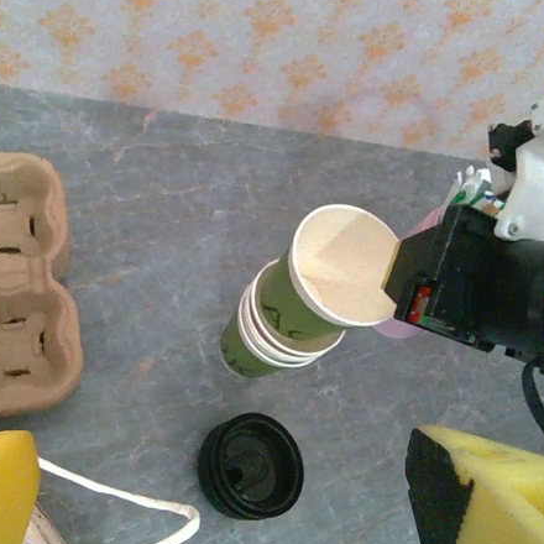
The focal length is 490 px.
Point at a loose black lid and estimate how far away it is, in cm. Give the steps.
Pixel: (251, 467)
Endpoints: (197, 466), (303, 466)
Size in pixels = 303 - 197 = 106 px
True size ≈ 9.8 cm
Depth = focal length × true size / size in pixels = 490 × 9.8 / 106 = 45.3 cm
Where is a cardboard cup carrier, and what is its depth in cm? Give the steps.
Pixel: (6, 284)
Endpoints: (1, 152), (13, 414)
Size in pixels = √((13 - 1)² + (414 - 152)²) = 262 px
True size ≈ 21.8 cm
Depth = focal length × true size / size in pixels = 490 × 21.8 / 262 = 40.8 cm
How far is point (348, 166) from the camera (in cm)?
69.8
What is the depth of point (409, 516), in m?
0.507
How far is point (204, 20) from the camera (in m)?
0.534
